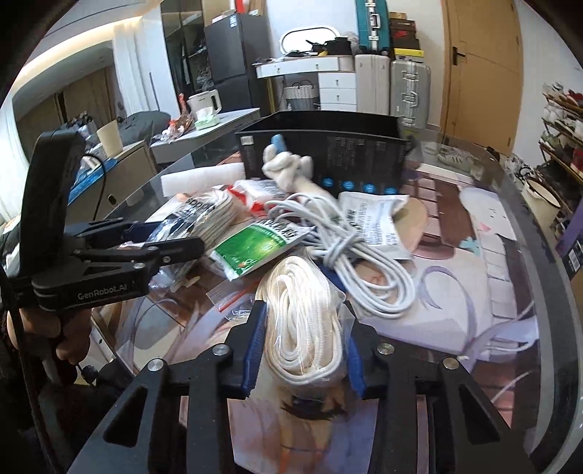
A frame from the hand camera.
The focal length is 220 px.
How far off is point (232, 371) from point (387, 94)? (in centimeters) 210.2 cm
Identify the one closer to the camera: point (232, 371) or point (387, 94). Point (232, 371)
Along the viewing direction, how far away is point (363, 429)? (in centimeters) 8.8 cm
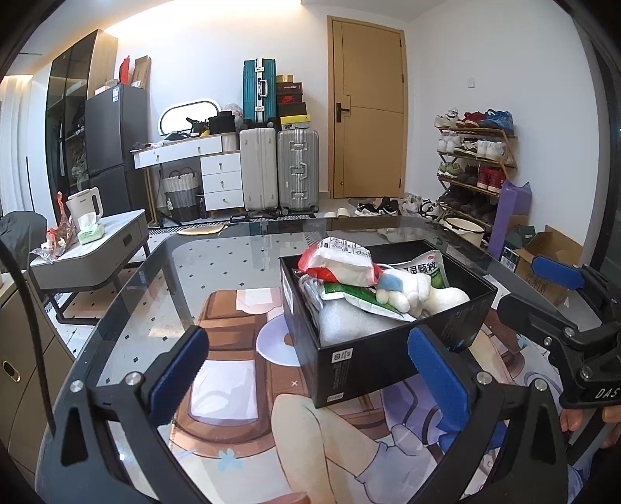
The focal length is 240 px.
How far off is point (222, 104) from point (454, 366)? (in centimeters) 249.0 cm
Identify the one closer to the camera: point (225, 342) or point (155, 223). Point (225, 342)
Along the viewing direction, how far away is point (365, 303)? (in centimeters) 16.9 cm
